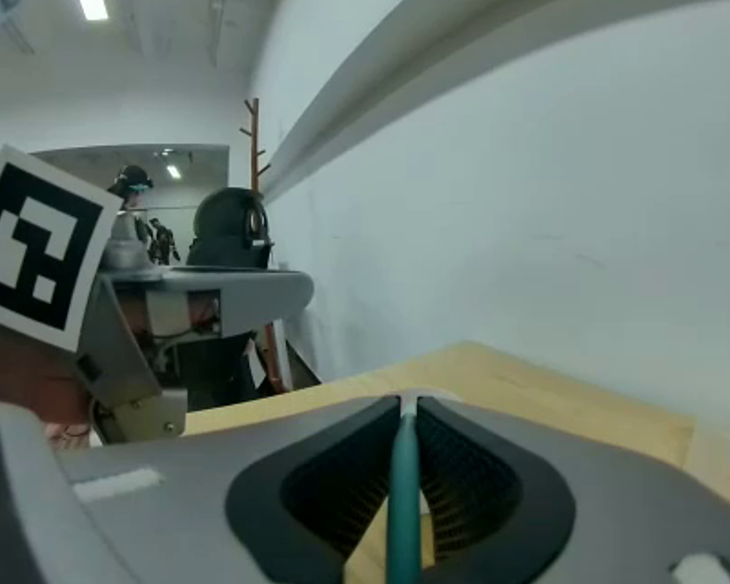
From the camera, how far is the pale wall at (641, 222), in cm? About 25.1 cm from the camera.
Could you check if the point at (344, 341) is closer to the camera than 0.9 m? no
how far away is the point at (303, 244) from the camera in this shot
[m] 1.578 m from the camera.
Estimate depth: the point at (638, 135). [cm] Approximately 22.3 cm.
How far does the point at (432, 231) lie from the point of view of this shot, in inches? Close to 24.8 in.
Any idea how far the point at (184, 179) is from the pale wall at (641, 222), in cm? Straight line: 761.3 cm.
